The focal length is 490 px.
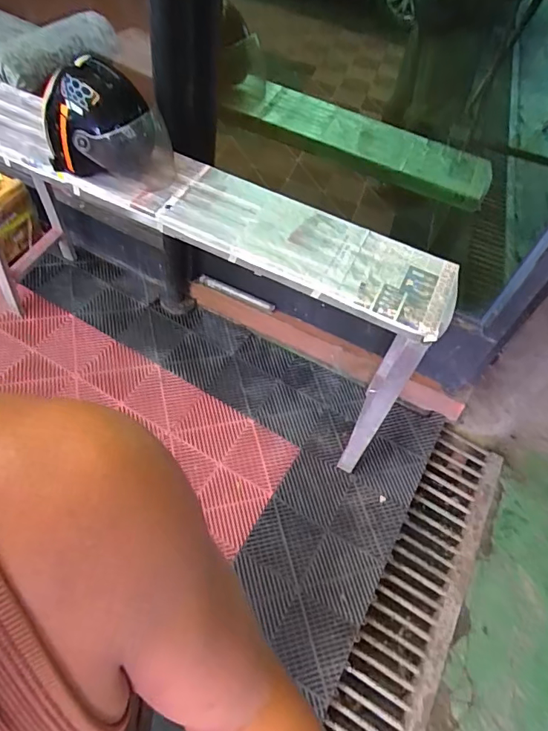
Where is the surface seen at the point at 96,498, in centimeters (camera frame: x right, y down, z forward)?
(-7.4, 5.5, 20.4)

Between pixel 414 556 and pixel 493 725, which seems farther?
pixel 414 556

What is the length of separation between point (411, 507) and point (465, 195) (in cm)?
95.3

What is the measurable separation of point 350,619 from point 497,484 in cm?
67.2

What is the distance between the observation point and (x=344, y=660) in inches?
50.91

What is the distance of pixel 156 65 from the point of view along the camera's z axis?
152.3 cm

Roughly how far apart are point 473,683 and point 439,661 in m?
0.093

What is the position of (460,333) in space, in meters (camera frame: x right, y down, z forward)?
(0.553, -0.094, 1.452)

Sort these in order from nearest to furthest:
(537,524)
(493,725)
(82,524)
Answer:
(82,524), (493,725), (537,524)

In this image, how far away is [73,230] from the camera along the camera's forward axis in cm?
190.9

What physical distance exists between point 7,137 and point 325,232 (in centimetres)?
84.9

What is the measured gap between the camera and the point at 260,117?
55.83 inches

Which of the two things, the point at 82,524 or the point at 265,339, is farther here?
the point at 265,339

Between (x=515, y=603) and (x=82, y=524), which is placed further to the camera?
(x=515, y=603)

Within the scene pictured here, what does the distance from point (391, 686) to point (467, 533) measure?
19.46 inches

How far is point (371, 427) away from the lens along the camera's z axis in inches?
53.21

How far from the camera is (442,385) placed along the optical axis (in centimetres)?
158.9

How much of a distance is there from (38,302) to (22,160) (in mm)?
691

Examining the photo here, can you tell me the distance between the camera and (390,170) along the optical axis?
1.383 metres

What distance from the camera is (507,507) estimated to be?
62.12 inches

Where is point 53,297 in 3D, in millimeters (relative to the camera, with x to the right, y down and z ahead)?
(-834, -257, 1848)

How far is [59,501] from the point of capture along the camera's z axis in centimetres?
19.8

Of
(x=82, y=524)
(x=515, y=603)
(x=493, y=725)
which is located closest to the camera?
(x=82, y=524)
